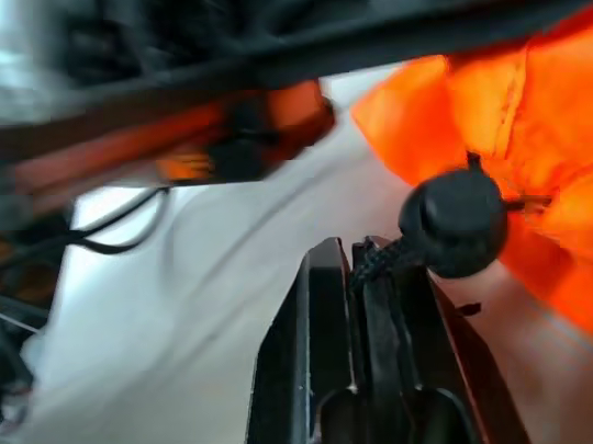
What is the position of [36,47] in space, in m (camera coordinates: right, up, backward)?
(-0.049, 0.033, -0.081)

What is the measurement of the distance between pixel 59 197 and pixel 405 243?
51 mm

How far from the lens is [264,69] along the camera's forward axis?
2.97 inches

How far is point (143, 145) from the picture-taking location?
0.232 ft

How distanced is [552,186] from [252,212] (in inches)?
6.08

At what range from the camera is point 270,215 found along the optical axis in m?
0.197

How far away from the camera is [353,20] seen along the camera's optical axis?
62 mm

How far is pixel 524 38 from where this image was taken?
0.060m

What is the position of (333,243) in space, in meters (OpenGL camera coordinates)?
(0.007, -0.004, -0.088)

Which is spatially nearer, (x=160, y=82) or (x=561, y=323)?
(x=160, y=82)

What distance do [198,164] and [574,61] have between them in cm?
6.8

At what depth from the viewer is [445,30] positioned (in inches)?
2.39

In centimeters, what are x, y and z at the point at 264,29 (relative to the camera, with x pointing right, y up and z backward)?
(-0.5, 3.1, -7.0)

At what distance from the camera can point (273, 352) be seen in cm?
6.5

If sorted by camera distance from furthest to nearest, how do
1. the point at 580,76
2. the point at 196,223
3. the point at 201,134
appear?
the point at 196,223 > the point at 201,134 > the point at 580,76

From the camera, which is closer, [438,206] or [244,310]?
[438,206]

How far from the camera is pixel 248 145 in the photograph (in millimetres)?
86

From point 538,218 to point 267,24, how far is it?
5.4 centimetres

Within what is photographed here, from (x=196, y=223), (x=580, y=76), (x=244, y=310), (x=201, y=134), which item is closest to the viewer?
(x=580, y=76)

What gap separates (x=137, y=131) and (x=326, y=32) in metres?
0.033

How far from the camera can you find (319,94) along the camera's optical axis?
9.4 centimetres

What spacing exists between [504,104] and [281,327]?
49mm

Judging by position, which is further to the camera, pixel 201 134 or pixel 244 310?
pixel 244 310
